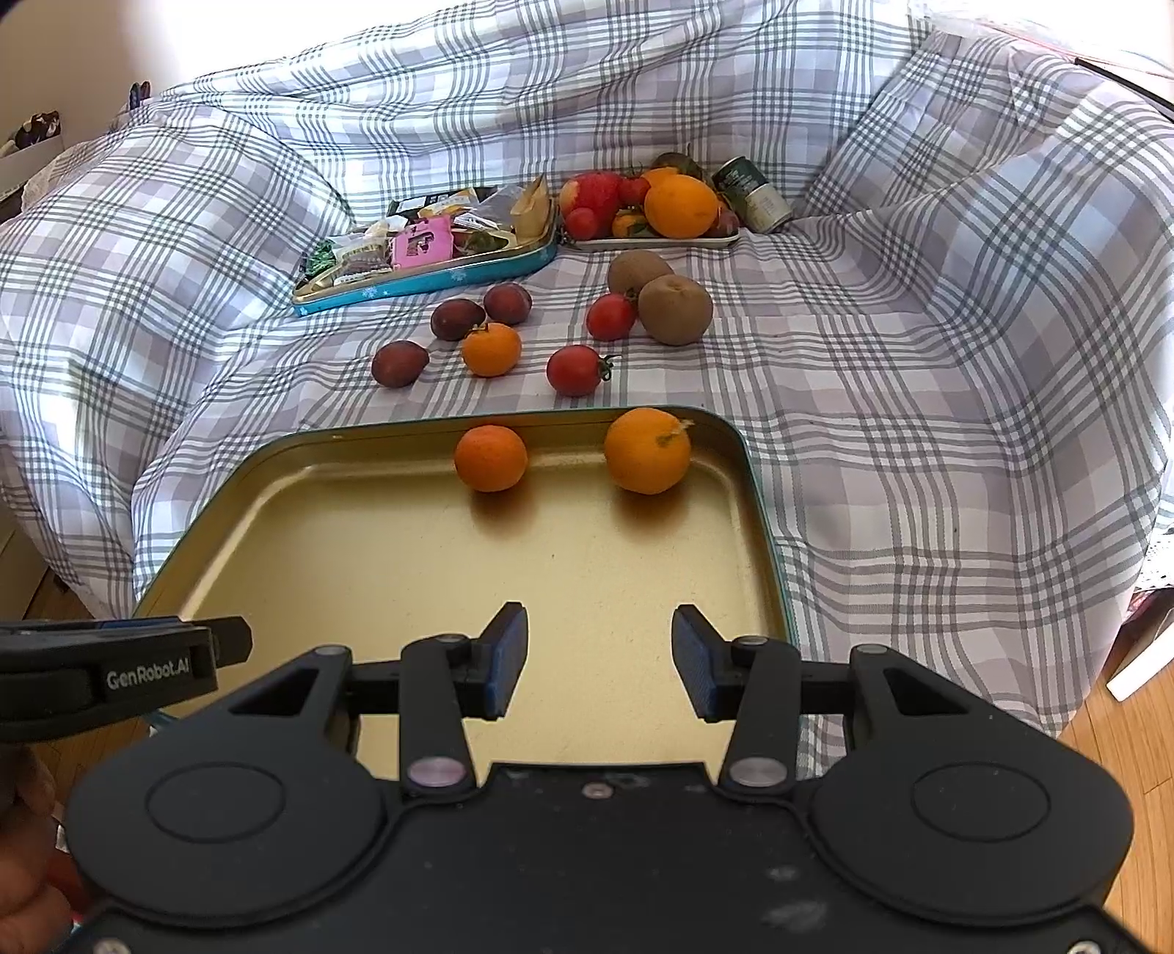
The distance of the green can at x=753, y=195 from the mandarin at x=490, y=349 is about 386 millimetres.
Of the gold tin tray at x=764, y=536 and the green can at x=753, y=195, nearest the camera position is the gold tin tray.
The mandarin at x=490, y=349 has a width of 44 millimetres.
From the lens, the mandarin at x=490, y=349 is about 379 millimetres away.
